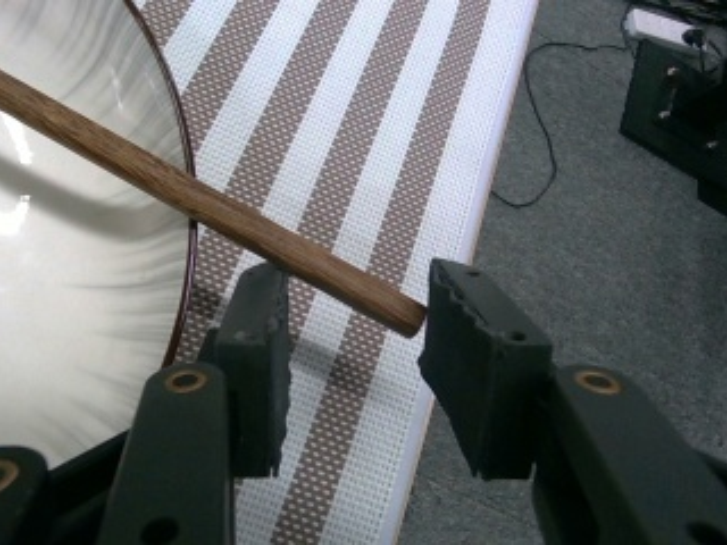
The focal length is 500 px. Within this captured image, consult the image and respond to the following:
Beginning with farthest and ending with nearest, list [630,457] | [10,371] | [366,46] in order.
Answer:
1. [366,46]
2. [10,371]
3. [630,457]

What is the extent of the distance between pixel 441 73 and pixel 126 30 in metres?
0.105

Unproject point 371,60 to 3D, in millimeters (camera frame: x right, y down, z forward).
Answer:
(2, -70, 163)

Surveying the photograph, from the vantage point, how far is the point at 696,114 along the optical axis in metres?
1.205

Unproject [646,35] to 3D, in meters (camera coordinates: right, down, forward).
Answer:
(0.683, -0.578, 1.265)

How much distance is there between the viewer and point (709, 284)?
1.139 m

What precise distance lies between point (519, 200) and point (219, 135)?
95.1 cm

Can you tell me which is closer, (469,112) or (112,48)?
(112,48)

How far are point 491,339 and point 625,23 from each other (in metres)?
1.487

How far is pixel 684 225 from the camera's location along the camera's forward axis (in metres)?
1.163

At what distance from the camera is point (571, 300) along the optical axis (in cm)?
99.6

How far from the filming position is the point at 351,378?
13.2cm

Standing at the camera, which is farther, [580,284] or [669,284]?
[669,284]

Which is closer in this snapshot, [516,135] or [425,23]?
[425,23]

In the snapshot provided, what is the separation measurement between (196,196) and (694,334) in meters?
1.234

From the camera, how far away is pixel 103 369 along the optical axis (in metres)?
0.097

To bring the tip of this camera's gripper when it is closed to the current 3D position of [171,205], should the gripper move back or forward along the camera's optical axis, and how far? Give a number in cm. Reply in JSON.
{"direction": "back", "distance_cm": 3.0}

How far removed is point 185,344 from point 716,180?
4.619ft

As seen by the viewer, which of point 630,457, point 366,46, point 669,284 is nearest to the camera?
point 630,457

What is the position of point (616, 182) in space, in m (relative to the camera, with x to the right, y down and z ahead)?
(0.544, -0.195, 1.124)

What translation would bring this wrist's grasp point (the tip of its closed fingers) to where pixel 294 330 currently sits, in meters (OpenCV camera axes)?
(-0.016, 0.009, 0.018)

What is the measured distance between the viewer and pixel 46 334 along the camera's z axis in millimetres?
100

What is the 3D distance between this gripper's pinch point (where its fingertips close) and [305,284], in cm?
2.6

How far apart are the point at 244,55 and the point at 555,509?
0.140 m

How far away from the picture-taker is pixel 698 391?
1.049 meters

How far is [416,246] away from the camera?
15.0cm

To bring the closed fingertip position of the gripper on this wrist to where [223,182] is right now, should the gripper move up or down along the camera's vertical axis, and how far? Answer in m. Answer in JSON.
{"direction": "up", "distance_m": 0.031}
